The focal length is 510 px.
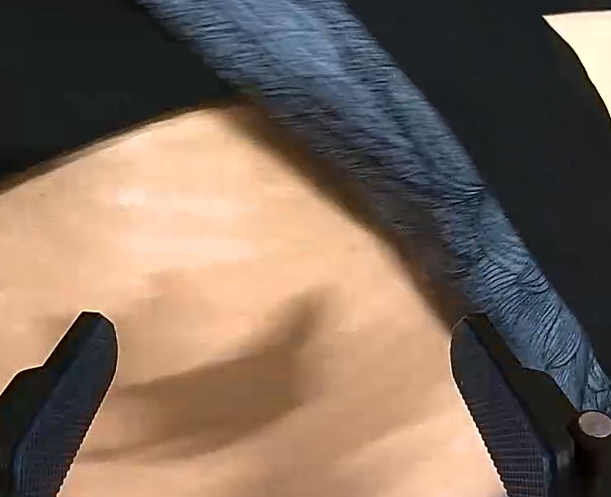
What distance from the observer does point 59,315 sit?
134 mm

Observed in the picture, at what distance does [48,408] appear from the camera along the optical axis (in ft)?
0.253

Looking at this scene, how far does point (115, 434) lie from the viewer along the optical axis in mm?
139

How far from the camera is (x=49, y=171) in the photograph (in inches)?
5.24

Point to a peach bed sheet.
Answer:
(195, 279)

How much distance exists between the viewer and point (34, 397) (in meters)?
0.077

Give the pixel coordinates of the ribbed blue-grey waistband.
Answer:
(278, 31)
